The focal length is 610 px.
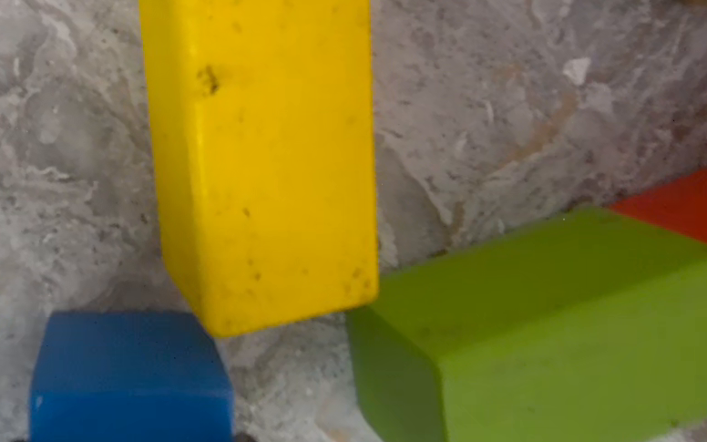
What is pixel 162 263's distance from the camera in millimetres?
116

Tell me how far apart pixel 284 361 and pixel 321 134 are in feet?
0.19

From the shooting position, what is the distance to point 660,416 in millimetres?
146

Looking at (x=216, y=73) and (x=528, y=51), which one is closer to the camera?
(x=216, y=73)

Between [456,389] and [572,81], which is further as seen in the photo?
[572,81]

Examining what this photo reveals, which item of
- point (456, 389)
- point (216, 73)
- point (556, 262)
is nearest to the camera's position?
point (216, 73)

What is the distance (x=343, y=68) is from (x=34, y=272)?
0.212 ft

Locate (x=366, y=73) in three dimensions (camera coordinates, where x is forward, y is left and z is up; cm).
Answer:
(9.5, -0.1, 2.1)

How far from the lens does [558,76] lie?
0.15 metres

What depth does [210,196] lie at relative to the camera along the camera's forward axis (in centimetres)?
8.7

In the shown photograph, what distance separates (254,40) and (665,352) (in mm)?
97

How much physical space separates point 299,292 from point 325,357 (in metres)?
0.04

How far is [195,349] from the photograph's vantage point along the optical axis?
103mm

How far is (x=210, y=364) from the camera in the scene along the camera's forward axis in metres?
0.10

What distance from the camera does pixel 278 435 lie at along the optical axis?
141 millimetres

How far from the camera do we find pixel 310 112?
0.09m

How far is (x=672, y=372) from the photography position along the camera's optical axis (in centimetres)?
14.4

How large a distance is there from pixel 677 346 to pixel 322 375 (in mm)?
63

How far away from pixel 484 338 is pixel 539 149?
0.160 feet

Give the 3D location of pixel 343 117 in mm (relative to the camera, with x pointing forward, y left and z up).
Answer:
(95, 2, 15)

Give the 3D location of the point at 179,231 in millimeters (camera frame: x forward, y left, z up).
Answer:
(97, 28, -2)

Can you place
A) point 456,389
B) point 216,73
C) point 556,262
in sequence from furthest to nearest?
point 556,262
point 456,389
point 216,73

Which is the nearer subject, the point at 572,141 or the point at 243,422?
the point at 243,422
